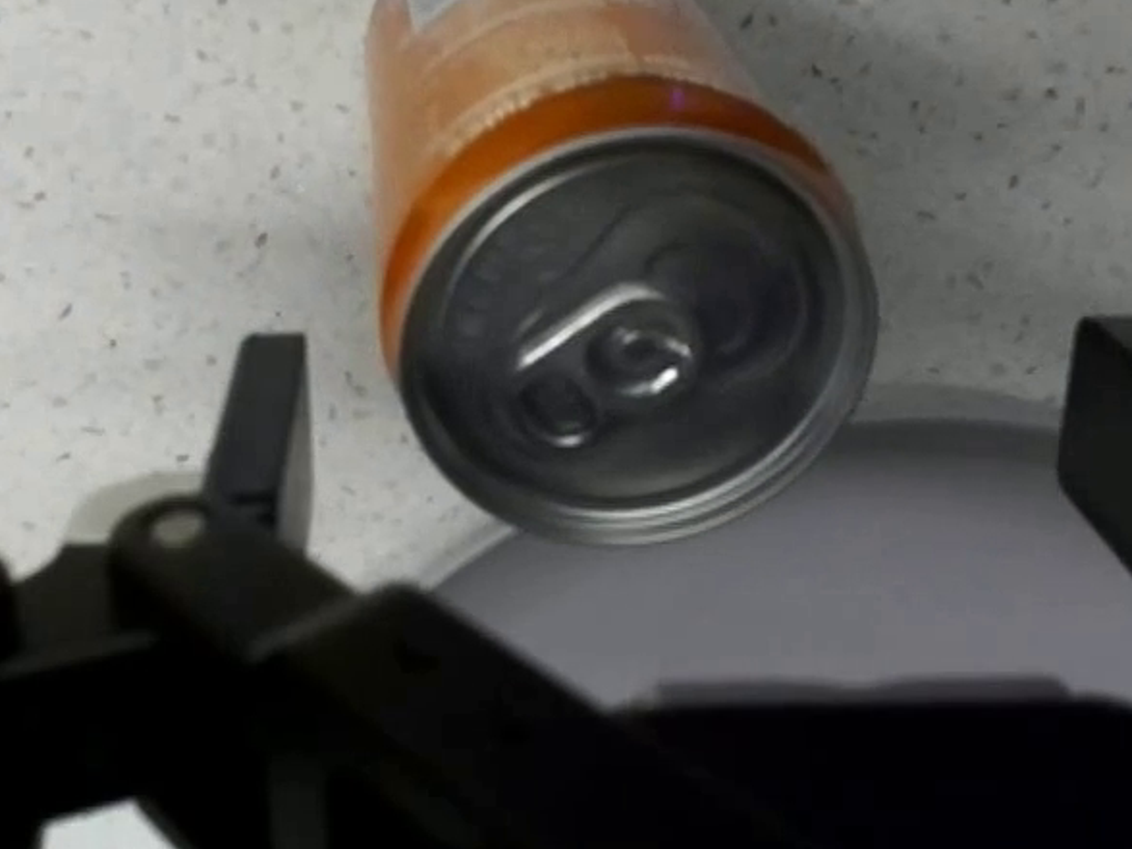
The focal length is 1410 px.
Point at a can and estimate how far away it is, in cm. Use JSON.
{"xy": [629, 280], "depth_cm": 15.4}
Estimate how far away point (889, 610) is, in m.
0.307
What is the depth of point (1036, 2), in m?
0.252
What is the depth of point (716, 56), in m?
0.168
